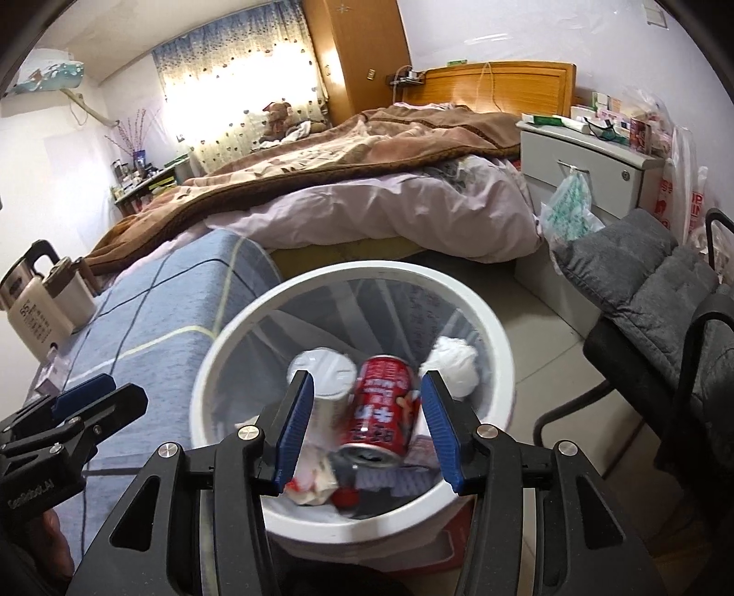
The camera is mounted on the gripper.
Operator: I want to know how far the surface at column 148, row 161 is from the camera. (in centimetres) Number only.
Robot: 187.3
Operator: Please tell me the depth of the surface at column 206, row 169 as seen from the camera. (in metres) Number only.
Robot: 2.154
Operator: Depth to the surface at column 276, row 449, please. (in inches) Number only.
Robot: 2.8
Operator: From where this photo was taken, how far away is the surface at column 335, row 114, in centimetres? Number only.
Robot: 207.6
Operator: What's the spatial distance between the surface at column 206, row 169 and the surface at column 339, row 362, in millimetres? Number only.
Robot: 2810
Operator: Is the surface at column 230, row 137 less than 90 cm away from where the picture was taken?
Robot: Nope
